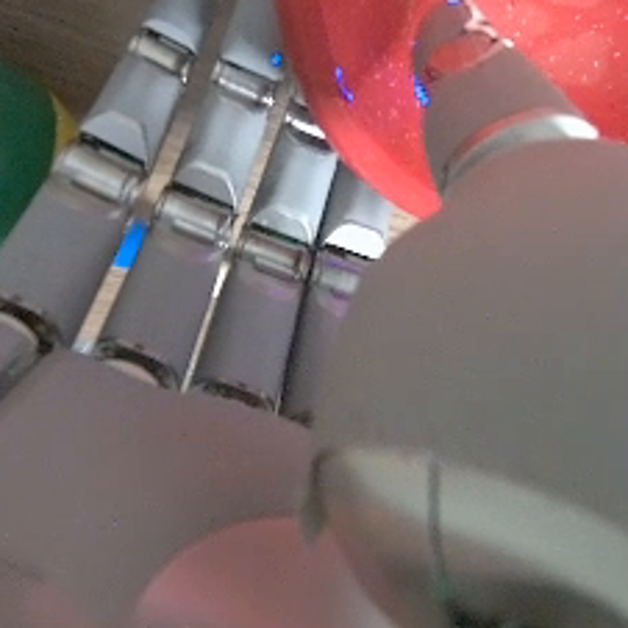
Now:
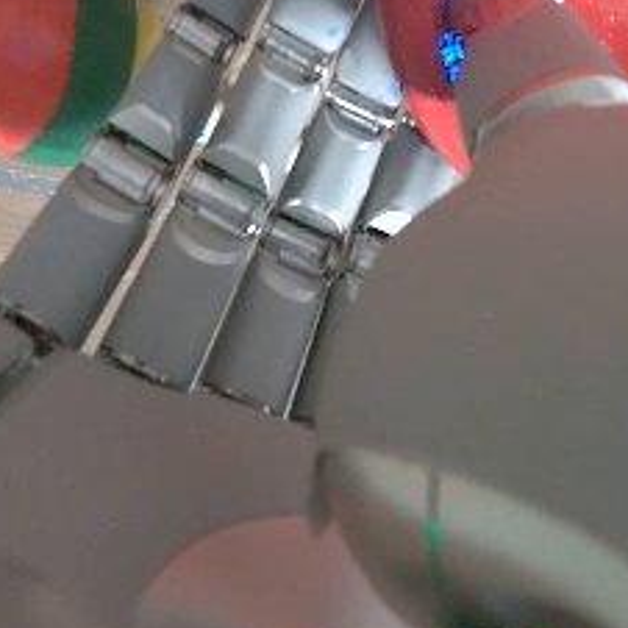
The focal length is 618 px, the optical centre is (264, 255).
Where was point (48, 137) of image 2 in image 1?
out of view
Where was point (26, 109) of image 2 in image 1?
out of view
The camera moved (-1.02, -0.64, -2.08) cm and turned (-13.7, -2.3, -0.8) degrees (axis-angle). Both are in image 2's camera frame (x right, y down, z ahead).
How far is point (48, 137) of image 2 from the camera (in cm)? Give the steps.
Same point in image 1: out of view, so can't triangulate
Depth ≈ 15.8 cm
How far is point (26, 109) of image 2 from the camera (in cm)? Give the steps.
Same point in image 1: out of view, so can't triangulate
Depth ≈ 15.2 cm
